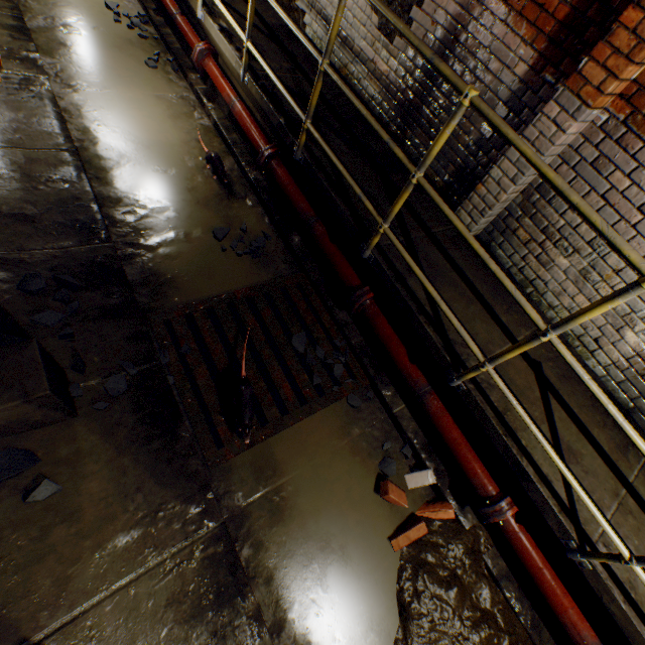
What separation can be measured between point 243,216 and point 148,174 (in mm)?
1110

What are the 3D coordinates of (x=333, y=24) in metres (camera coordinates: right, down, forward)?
(0.07, -2.11, 2.28)

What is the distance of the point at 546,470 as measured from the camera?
2.21 metres

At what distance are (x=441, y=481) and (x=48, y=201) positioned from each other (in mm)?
4303

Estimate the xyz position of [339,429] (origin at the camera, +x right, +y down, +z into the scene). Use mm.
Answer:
(149, 964, 2896)

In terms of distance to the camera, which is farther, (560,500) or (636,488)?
(636,488)

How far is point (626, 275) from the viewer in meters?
2.50

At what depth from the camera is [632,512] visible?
2.27 m

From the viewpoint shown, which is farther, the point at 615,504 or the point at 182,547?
the point at 615,504

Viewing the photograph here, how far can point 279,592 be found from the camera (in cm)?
220

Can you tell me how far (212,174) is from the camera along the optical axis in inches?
155

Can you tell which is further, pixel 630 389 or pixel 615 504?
pixel 630 389

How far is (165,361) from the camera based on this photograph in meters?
2.64

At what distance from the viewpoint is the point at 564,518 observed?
207 centimetres

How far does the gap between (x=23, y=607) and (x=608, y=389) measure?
4.26 m

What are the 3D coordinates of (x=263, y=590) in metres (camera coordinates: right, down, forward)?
(-0.40, 1.81, 2.18)

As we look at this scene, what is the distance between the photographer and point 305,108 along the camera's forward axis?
348cm

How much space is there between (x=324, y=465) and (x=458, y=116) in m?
2.62

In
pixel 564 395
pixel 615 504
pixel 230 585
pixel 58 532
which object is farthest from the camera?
pixel 564 395

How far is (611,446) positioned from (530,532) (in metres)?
0.92

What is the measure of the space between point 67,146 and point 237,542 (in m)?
4.01

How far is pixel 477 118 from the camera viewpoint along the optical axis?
9.91 feet

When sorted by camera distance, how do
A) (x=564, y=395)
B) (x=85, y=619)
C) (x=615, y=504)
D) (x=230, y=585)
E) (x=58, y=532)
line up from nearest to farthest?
(x=85, y=619) < (x=58, y=532) < (x=230, y=585) < (x=615, y=504) < (x=564, y=395)
